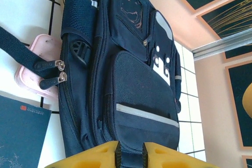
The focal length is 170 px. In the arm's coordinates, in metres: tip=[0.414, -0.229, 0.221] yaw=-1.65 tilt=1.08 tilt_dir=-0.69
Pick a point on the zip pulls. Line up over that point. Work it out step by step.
Zip pulls: pixel (59, 64)
Where the gripper would land: (20, 148)
Offset right in the image ~ 0.011 m
Offset up in the image ~ 0.103 m
Image right, in the arm's axes = (cos(yaw), sin(yaw)) = (cos(-1.65), sin(-1.65)) = (-0.079, -0.997)
Image up, in the arm's axes = (-sin(yaw), cos(yaw)) = (0.997, -0.079)
Move = offset right * image right + offset up * image up = 0.011 * (-0.079, -0.997) + 0.103 * (0.997, -0.079) = (0.102, -0.019) m
New position = tip + move = (0.414, -0.229) + (0.102, -0.019) = (0.516, -0.248) m
Distance to move = sqrt(0.102**2 + (-0.019)**2) = 0.104 m
Lined up before the move (within 0.02 m)? 0.104 >= 0.02, so no
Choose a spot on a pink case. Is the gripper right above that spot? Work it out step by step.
Pink case: pixel (28, 72)
Where the gripper would land: (20, 148)
Offset right in the image ~ -0.012 m, after correcting for the viewing angle (in raw pixels, the point is right of the landing spot)
Offset up in the image ~ 0.098 m
Image right, in the arm's axes = (cos(yaw), sin(yaw)) = (cos(-1.65), sin(-1.65)) = (-0.079, -0.997)
Image up, in the arm's axes = (-sin(yaw), cos(yaw)) = (0.997, -0.079)
Move = offset right * image right + offset up * image up = -0.012 * (-0.079, -0.997) + 0.098 * (0.997, -0.079) = (0.099, 0.004) m
New position = tip + move = (0.414, -0.229) + (0.099, 0.004) = (0.513, -0.225) m
Distance to move = sqrt(0.099**2 + 0.004**2) = 0.099 m
Lined up (within 0.02 m)? 0.099 >= 0.02, so no
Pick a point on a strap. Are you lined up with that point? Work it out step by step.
Strap: pixel (12, 42)
Where the gripper would land: (20, 148)
Offset right in the image ~ -0.040 m
Offset up in the image ~ 0.127 m
Image right, in the arm's axes = (cos(yaw), sin(yaw)) = (cos(-1.65), sin(-1.65)) = (-0.079, -0.997)
Image up, in the arm's axes = (-sin(yaw), cos(yaw)) = (0.997, -0.079)
Move = offset right * image right + offset up * image up = -0.040 * (-0.079, -0.997) + 0.127 * (0.997, -0.079) = (0.130, 0.030) m
New position = tip + move = (0.414, -0.229) + (0.130, 0.030) = (0.544, -0.199) m
Distance to move = sqrt(0.130**2 + 0.030**2) = 0.133 m
Lined up (within 0.02 m)? 0.133 >= 0.02, so no
